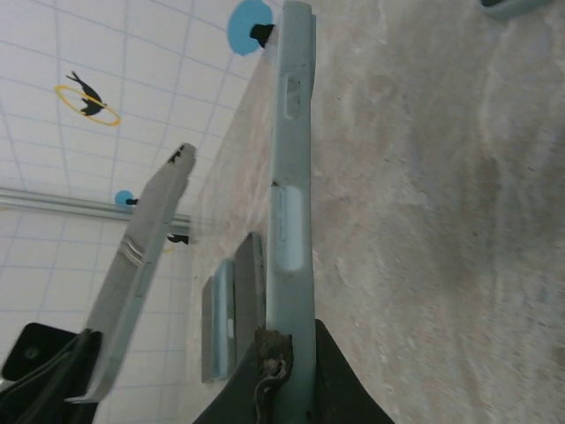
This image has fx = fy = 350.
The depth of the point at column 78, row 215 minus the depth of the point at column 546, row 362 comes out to 70.7 cm.
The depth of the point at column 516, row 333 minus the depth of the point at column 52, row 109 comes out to -46.8 cm.
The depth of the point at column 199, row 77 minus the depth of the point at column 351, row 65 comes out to 29.3 cm.
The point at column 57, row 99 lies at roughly 58.0 cm from the camera.
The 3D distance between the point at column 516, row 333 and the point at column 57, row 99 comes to 69.6 cm.
